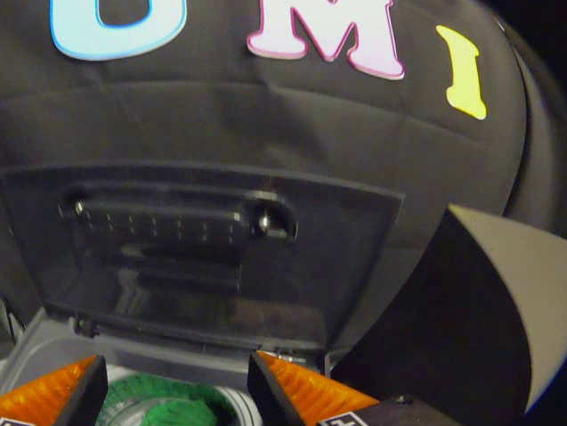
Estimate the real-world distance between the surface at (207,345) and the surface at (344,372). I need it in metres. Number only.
0.172
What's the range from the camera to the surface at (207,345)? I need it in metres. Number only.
0.279
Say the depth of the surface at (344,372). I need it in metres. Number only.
0.302
